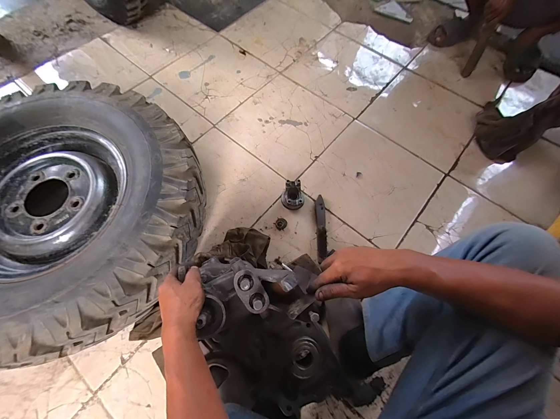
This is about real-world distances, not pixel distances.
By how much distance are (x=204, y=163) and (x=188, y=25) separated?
0.821 meters

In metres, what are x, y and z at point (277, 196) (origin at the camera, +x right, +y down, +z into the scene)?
(-0.010, -0.044, 0.827)

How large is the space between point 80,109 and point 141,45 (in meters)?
0.638

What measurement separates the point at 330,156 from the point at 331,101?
0.282 metres

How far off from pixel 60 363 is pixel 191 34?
1.373 m

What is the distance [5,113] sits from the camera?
2.276ft

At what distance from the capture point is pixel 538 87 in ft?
3.372

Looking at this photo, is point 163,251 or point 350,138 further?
point 350,138

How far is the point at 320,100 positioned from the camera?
1.016 metres

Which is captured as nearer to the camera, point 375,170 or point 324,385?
point 324,385

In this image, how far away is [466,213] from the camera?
2.655 ft

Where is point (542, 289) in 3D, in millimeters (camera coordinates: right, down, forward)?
(330, 101, 304)

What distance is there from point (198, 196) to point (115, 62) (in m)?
0.881

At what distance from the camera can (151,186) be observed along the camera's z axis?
607 mm

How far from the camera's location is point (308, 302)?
400 mm

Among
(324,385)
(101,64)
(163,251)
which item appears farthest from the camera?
(101,64)

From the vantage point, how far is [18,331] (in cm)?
48.6

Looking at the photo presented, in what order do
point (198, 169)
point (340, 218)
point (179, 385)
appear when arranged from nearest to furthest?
point (179, 385), point (198, 169), point (340, 218)

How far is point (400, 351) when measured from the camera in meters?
0.491

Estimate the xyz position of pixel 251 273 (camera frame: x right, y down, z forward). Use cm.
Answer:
(-5.0, 11.4, 42.8)

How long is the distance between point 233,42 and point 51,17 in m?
0.923

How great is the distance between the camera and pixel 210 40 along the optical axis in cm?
114.6

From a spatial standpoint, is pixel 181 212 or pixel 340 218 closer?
pixel 181 212
